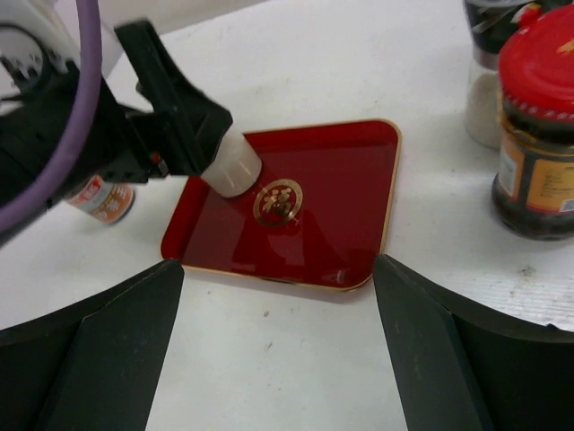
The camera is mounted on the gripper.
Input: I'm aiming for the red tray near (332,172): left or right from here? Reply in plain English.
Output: Right, I think.
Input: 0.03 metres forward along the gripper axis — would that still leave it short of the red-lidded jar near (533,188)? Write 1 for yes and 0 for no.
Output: 1
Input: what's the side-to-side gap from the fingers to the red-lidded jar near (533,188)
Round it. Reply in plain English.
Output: 0.14 metres to the right.
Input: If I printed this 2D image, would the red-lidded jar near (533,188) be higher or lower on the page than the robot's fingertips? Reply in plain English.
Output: The red-lidded jar near (533,188) is higher in the 2D image.
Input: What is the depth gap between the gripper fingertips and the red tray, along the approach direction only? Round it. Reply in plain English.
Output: Estimated 0.18 metres.
